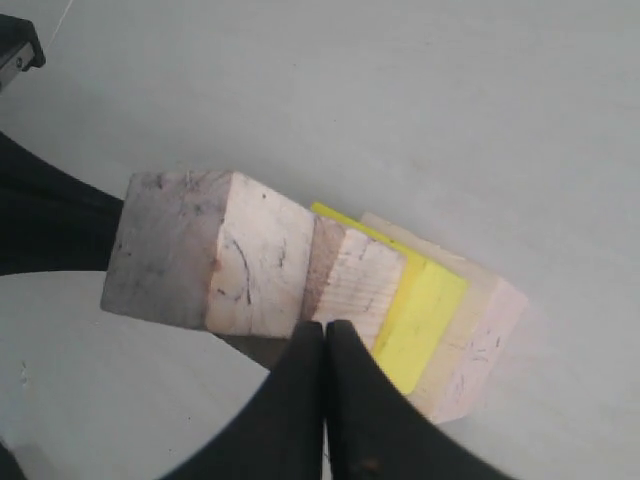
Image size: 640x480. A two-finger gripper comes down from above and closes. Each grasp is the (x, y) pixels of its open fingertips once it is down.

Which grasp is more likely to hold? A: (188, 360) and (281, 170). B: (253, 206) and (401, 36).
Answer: A

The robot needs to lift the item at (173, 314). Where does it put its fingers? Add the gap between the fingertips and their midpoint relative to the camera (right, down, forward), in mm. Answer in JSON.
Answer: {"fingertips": [[206, 370], [272, 164]], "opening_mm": 65, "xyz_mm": [-24, 13, 149]}

